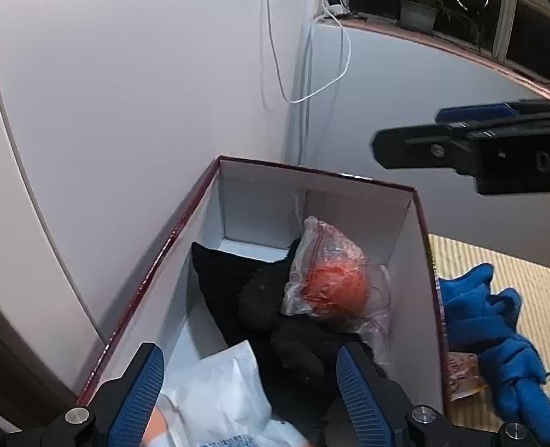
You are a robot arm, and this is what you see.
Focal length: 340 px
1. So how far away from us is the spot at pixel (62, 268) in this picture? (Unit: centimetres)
Roughly 13.0 cm from the viewpoint.
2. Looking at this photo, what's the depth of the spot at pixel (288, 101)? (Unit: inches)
Close to 23.4 in.
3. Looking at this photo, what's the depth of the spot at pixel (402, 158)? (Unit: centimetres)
13.4 cm.
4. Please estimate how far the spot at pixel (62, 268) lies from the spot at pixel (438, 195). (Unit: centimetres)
roughly 76.6 cm
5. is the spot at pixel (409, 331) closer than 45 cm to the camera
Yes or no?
Yes
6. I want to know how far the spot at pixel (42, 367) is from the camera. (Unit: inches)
4.5 in.
